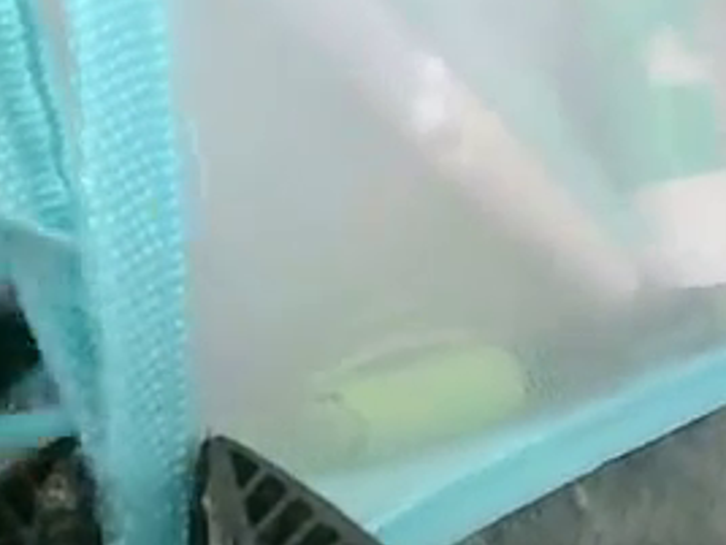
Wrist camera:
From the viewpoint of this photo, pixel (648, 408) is eleven inches away.
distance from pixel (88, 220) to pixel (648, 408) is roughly seven inches
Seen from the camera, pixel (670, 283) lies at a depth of eleven inches.
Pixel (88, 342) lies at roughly five inches from the camera.
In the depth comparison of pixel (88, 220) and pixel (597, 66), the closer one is pixel (88, 220).
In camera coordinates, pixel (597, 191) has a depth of ten inches.
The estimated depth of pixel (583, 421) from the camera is ten inches.
